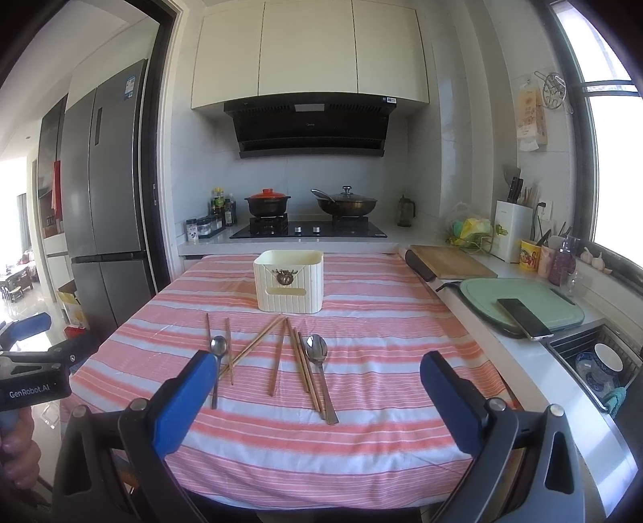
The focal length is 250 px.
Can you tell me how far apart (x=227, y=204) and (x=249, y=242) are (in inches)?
21.96

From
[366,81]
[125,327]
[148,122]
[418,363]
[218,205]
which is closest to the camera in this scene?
[418,363]

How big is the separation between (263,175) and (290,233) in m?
0.576

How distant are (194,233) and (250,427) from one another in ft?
3.417

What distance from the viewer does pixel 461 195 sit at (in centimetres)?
101.6

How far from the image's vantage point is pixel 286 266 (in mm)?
556

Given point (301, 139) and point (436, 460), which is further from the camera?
point (301, 139)

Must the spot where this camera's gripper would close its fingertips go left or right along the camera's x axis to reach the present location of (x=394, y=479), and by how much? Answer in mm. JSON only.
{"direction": "right", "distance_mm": 96}

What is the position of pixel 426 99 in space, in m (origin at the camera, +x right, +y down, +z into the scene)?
(0.568, -0.930, 0.941)

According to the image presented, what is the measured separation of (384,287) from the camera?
73.6cm

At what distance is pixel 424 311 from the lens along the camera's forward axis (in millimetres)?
595

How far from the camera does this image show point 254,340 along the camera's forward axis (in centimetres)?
48.9

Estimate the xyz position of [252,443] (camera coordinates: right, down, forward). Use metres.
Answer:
(-0.086, 0.218, 0.266)

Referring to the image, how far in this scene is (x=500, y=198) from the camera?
0.846 meters

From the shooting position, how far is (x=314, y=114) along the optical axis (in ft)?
3.759

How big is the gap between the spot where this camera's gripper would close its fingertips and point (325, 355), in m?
0.334

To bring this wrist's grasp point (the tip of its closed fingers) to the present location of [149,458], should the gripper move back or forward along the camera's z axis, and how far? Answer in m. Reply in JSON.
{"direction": "back", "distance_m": 0.084}

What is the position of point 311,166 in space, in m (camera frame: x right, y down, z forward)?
(-0.036, -0.703, 1.447)

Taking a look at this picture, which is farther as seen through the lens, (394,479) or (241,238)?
(241,238)

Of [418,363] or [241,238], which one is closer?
[418,363]

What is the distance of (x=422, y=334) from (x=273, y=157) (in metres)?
1.384

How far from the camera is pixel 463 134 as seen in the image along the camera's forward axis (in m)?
0.902

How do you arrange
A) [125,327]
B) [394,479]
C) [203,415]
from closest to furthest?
[394,479] → [203,415] → [125,327]

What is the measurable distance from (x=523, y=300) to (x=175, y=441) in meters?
0.695

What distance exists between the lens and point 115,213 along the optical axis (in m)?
0.927

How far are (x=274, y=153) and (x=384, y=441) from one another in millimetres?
1497

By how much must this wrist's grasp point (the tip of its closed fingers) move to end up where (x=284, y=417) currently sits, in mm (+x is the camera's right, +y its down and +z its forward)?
(-49, 164, 185)
